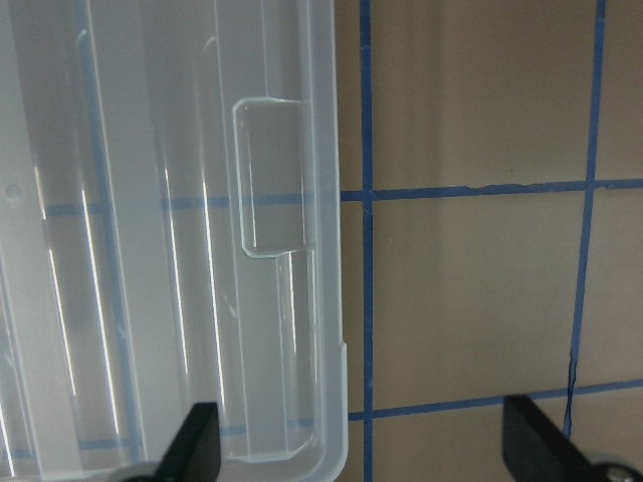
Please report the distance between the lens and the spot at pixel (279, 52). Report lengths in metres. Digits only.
0.416

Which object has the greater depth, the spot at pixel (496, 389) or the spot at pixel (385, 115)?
spot at pixel (496, 389)

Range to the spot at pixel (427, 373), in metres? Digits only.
0.507

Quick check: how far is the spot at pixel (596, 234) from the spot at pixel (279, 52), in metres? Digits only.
0.378

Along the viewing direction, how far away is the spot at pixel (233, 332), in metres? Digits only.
0.466

